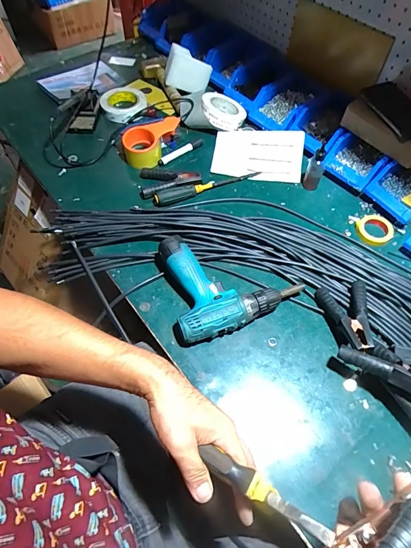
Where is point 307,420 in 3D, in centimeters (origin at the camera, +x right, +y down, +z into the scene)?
(15.6, 22.5, 52.0)

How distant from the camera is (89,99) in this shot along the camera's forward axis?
85.7cm

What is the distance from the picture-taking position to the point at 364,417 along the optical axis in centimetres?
52.2

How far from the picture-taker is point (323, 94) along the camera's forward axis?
85.7cm

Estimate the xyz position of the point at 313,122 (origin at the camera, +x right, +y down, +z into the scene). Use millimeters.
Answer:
(266, -374, 837)

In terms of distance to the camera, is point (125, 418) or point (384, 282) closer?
point (125, 418)

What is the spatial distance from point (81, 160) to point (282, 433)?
0.705 meters

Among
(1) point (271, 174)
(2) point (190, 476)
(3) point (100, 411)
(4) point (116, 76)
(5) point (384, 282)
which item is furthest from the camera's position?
(4) point (116, 76)

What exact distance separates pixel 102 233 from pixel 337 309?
46.8cm

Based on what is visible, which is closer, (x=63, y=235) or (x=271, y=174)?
(x=63, y=235)

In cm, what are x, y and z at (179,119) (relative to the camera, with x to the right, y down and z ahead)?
(-6.2, -37.4, 81.9)

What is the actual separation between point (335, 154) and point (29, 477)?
31.26 inches

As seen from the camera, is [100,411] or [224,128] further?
[224,128]

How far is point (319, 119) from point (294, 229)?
331 mm

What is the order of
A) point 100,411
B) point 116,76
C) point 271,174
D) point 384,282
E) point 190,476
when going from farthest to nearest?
point 116,76 > point 271,174 > point 384,282 > point 100,411 > point 190,476

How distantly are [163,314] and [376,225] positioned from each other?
48.0 cm

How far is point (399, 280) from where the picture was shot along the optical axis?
0.643 m

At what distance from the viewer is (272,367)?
0.564 metres

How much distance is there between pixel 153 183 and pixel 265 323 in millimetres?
399

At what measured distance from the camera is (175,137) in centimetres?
81.4

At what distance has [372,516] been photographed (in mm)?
282

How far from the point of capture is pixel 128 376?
36.4cm

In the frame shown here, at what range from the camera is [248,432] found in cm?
51.5
